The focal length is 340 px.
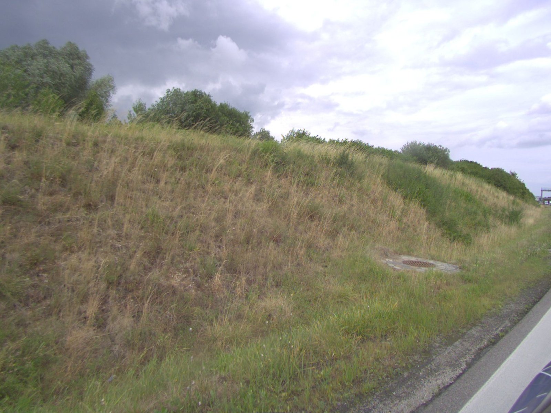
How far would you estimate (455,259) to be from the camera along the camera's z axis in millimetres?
9176

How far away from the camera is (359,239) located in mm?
9509

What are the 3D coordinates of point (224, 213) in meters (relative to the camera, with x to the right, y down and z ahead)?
(-1.14, 0.15, 7.62)

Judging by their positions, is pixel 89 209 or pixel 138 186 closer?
pixel 89 209

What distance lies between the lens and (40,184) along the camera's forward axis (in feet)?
19.9

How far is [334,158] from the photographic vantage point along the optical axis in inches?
586

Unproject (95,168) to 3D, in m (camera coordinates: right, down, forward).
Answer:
(-3.82, -0.78, 7.28)

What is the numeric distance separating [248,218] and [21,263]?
455 centimetres

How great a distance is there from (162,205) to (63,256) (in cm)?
224

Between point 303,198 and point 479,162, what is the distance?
73954mm

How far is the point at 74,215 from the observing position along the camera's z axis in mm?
5885

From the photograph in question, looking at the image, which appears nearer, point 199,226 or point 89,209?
point 89,209

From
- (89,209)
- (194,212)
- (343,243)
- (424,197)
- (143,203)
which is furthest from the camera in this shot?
(424,197)

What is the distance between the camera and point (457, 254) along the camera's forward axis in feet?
33.8

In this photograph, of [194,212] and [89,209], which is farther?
[194,212]

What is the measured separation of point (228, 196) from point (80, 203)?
3313mm

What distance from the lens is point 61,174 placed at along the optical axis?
6561 millimetres

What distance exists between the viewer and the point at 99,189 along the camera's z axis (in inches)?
266

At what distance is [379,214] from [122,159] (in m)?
8.27

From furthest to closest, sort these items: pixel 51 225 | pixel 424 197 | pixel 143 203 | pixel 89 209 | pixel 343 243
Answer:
pixel 424 197 > pixel 343 243 > pixel 143 203 > pixel 89 209 > pixel 51 225

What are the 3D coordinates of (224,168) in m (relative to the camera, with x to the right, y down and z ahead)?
(-1.46, -1.05, 9.80)

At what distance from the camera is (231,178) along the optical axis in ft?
31.0

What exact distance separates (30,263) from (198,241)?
9.06 ft
